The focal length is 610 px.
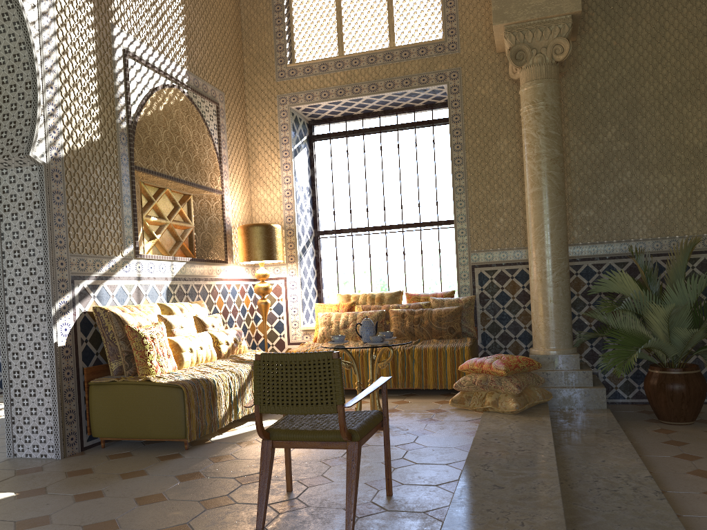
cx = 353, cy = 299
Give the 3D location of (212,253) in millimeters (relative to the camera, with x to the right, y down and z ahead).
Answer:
(-2293, -743, 9979)

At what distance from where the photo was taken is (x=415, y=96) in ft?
35.2

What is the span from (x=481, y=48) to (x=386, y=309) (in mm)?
4538

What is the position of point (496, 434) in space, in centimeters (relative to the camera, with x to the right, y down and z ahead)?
(153, 144, 652)

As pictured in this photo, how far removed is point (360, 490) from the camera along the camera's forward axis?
491 centimetres

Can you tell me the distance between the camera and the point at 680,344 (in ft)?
25.1

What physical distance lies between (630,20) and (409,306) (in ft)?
18.1

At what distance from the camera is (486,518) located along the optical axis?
4.17m

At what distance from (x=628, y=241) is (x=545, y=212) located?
5.27 ft

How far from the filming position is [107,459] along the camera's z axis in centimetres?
633

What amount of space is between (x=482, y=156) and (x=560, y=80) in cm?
164

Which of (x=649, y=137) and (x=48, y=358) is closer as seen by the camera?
(x=48, y=358)

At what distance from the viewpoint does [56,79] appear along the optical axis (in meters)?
6.65

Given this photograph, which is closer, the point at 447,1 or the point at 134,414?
the point at 134,414

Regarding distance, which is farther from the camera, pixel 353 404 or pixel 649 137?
pixel 649 137

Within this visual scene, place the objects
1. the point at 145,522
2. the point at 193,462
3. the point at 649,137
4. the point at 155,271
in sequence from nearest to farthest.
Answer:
1. the point at 145,522
2. the point at 193,462
3. the point at 155,271
4. the point at 649,137

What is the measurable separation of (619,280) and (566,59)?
3.52 metres

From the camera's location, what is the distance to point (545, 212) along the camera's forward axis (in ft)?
29.2

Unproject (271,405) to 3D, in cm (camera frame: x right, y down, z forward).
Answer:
(-56, 72, 417)

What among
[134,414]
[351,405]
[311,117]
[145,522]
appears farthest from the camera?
[311,117]

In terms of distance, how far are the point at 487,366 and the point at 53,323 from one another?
508cm

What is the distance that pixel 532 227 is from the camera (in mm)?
9022
